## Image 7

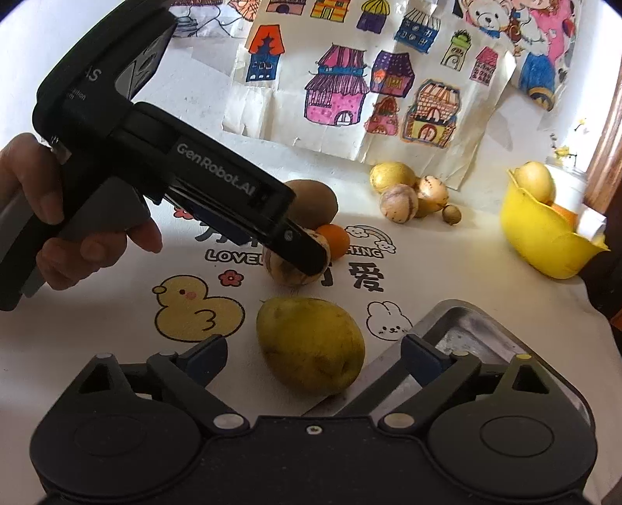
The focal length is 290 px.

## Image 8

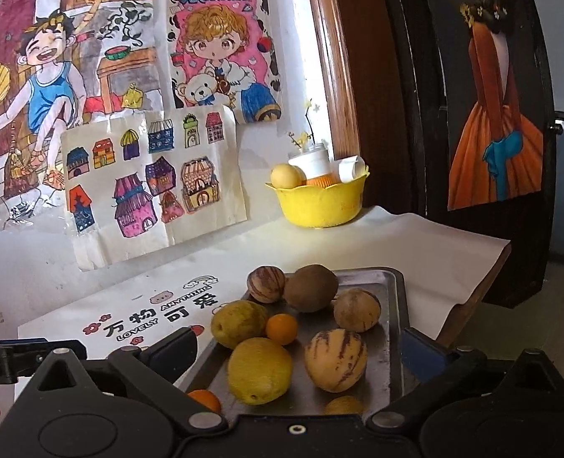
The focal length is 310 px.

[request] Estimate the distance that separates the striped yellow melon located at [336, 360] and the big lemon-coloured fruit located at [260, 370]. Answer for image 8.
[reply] 58 millimeters
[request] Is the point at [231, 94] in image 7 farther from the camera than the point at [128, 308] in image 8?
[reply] No
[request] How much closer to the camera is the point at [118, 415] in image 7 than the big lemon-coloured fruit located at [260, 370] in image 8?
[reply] 170 millimeters
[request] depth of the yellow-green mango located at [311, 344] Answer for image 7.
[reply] 133 millimeters
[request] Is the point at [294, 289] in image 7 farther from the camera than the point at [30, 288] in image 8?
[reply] No
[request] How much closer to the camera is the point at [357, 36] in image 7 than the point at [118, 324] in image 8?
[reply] 127 millimeters
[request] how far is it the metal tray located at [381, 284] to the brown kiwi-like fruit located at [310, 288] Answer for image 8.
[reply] 101 millimeters
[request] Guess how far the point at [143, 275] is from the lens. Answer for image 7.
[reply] 199 millimeters
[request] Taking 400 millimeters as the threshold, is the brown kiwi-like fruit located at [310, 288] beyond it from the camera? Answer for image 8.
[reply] No
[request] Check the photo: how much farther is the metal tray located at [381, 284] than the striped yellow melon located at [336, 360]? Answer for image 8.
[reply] 159 millimeters
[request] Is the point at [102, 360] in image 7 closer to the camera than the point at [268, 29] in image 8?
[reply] Yes
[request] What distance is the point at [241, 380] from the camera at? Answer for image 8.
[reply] 219 millimeters
